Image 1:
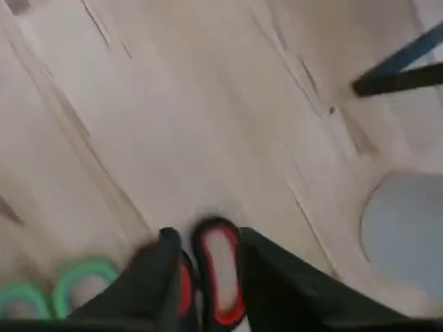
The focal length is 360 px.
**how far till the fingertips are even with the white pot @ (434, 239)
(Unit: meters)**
Something like 0.071 m.

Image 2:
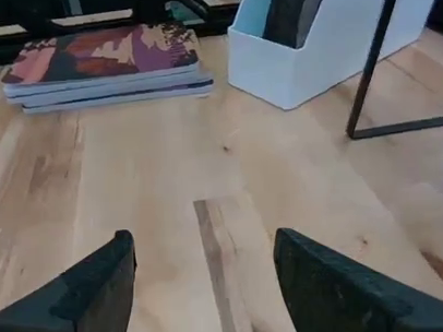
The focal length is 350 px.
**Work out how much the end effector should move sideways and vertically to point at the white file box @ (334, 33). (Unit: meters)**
Just 0.143 m to the right and 0.070 m up.

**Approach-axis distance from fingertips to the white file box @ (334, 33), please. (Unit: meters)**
Close to 0.269 m.

